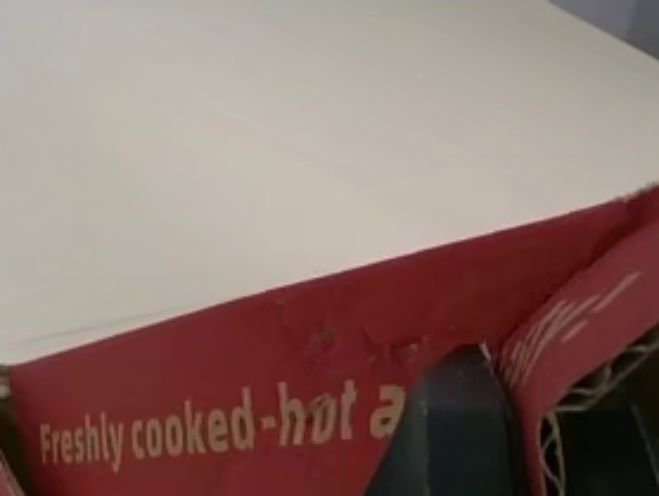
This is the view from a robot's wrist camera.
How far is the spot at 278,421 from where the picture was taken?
Approx. 13.2 cm.

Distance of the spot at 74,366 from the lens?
Approx. 20.3 cm.

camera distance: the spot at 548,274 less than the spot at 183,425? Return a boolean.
True

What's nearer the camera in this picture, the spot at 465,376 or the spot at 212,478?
The spot at 465,376.

